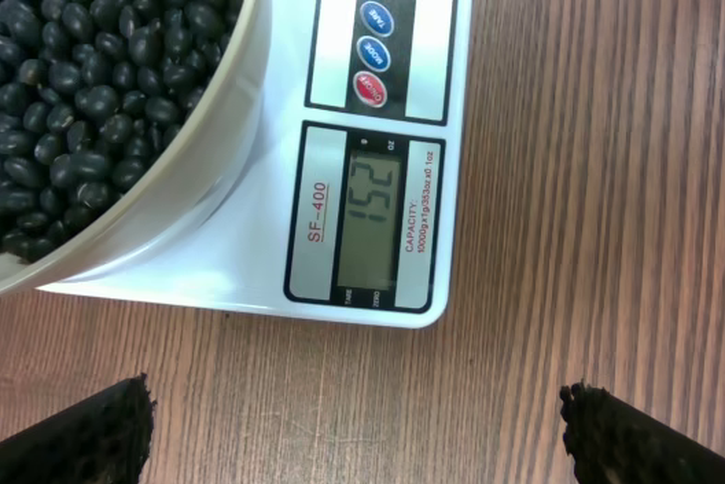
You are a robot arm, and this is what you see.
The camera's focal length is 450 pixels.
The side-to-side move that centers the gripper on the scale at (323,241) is 1.7 cm to the left.
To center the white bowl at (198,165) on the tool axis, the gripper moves 3.8 cm to the left and 4.5 cm up.
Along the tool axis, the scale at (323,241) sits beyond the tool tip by 8.0 cm.
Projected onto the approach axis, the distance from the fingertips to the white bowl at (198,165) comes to 2.8 cm.
